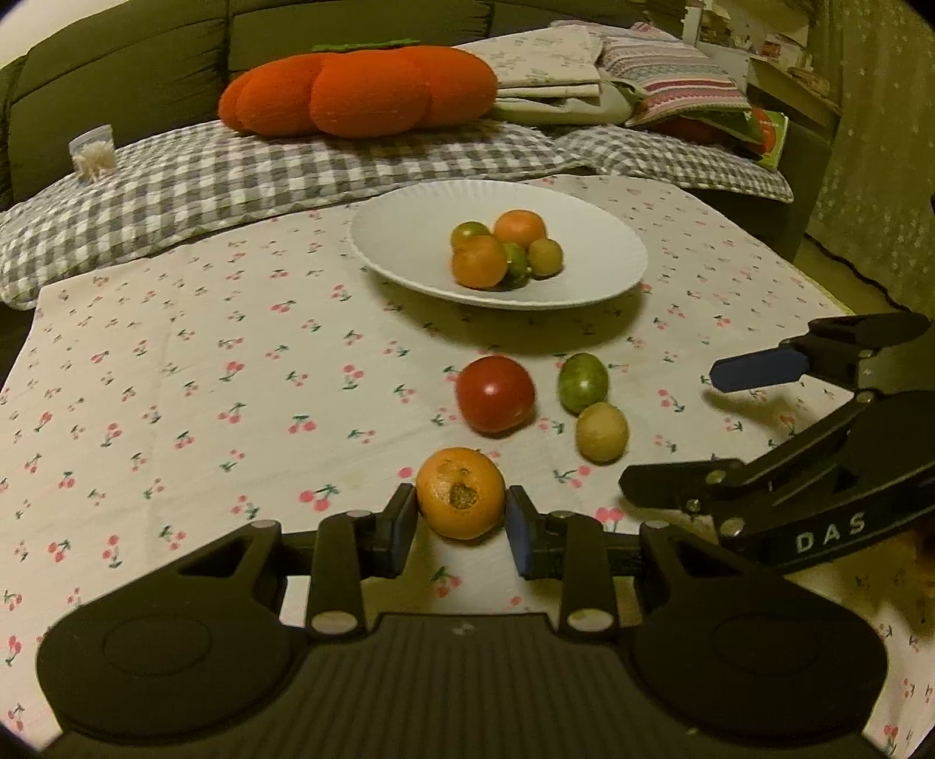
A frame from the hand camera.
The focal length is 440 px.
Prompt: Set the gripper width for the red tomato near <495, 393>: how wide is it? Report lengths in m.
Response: 0.036 m

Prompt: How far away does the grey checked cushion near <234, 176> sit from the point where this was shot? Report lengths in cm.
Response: 35.7 cm

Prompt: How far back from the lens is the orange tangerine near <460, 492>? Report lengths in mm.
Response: 145 mm

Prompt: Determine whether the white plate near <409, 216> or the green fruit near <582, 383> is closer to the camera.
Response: the green fruit

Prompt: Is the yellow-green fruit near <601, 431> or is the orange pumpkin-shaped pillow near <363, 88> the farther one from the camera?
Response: the orange pumpkin-shaped pillow

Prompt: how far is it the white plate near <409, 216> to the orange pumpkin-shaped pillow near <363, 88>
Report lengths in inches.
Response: 7.1 in

